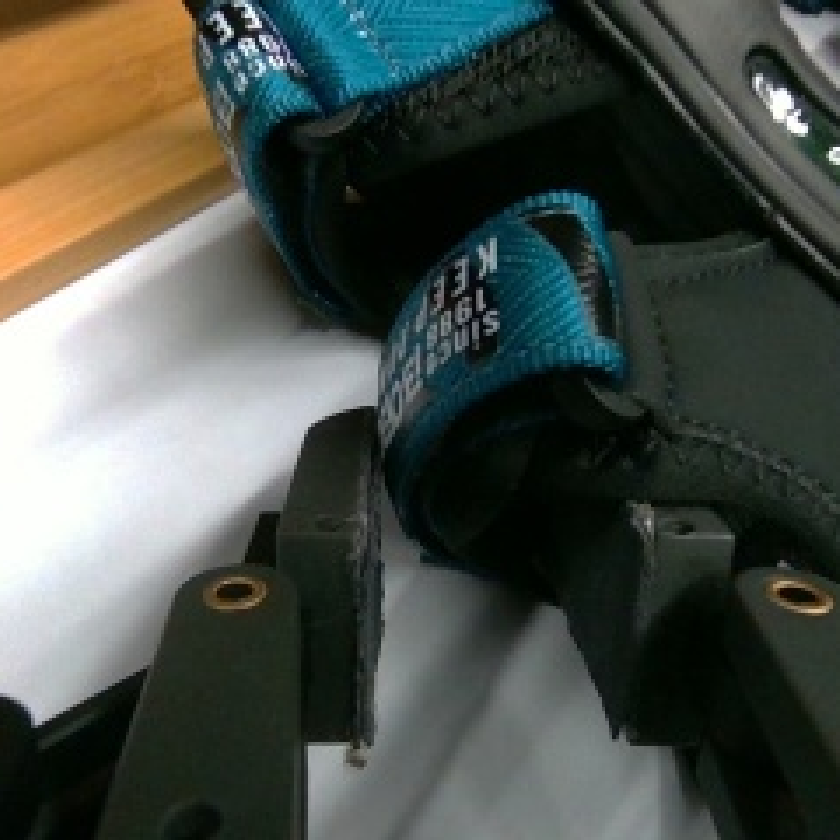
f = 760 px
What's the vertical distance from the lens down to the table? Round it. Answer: 12 centimeters
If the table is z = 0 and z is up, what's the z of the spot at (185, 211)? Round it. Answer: 0 centimeters
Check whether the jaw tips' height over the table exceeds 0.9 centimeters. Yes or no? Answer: yes
